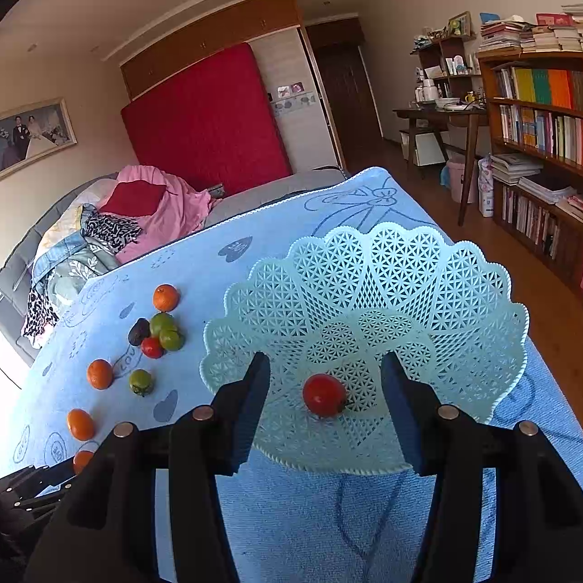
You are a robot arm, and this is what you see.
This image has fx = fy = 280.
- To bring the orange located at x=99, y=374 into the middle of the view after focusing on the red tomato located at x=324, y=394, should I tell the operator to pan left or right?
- left
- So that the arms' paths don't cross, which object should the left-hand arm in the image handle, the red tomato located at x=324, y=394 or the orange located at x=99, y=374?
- the orange
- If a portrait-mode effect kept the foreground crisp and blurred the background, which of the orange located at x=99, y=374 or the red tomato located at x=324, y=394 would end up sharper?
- the red tomato
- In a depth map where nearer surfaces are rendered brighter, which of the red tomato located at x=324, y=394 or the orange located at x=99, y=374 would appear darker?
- the orange
